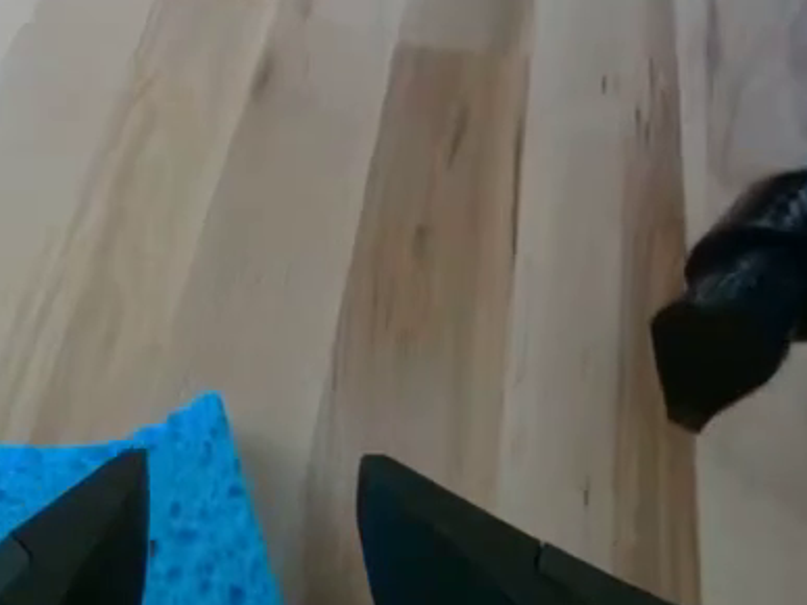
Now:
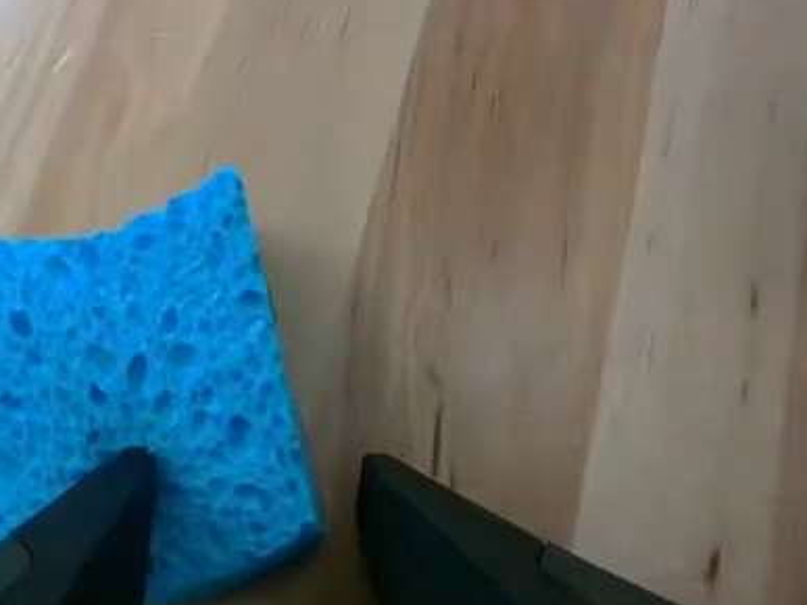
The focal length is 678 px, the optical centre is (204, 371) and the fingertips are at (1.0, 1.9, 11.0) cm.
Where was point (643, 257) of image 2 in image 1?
[512, 457]
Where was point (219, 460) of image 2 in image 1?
out of view
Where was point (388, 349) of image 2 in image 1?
[337, 520]
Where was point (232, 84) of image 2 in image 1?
[204, 312]
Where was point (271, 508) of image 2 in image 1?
out of view
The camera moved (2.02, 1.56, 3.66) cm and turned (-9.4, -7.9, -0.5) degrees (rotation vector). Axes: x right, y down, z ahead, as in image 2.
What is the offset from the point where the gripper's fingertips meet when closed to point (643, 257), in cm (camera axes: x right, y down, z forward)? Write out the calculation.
In image 1: (512, 457)
Lens distortion: small
With the camera's turn undone = (512, 457) rotated by (9.4, 7.9, 0.5) degrees = (630, 351)
Parallax in y = 351 - 257 = 94 px
Pixels from centre = 351 - 371 = -20 px
Depth = (focal length × move down - pixels from centre × move ahead) / parallax = (678 × 1.56 - (-20) × 3.66) / 94 = (1057.68 - (-73.2)) / 94 = 1130.88 / 94 = 12.0 cm
Right of the camera = (x - centre x) × depth / focal length = (643 - 204) × 12.0 / 678 = 7.8 cm
Down from the camera = (y - centre y) × depth / focal length = (257 - 371) × 12.0 / 678 = -2.0 cm
Offset = (right, down, depth) - fingertips = (7.8, -2.0, 12.0) - (1.0, 1.9, 11.0) = (6.8, -3.9, 1.0) cm
Between the fingers? no
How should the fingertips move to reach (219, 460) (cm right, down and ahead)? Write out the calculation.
In image 1: out of view, so can't triangulate
Depth by eye ≈ 10.5 cm
Right of the camera = (x - centre x) × depth / focal length = (219 - 204) × 10.5 / 678 = 0.2 cm
Down from the camera = (y - centre y) × depth / focal length = (460 - 371) × 10.5 / 678 = 1.4 cm
Offset = (right, down, depth) - fingertips = (0.2, 1.4, 10.5) - (1.0, 1.9, 11.0) = (-0.8, -0.5, -0.5) cm
Between the fingers? yes
